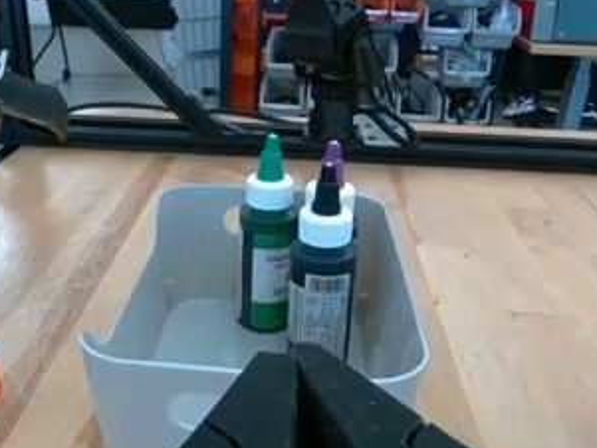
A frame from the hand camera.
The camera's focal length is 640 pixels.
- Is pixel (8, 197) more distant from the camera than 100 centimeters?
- no
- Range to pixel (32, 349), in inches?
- 14.4 inches
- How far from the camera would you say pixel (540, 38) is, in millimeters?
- 2213 millimeters
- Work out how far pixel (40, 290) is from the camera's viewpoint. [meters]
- 0.430 meters
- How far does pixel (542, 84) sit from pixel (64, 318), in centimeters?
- 249.5 centimeters
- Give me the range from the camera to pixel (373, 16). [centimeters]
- 216.7 centimeters
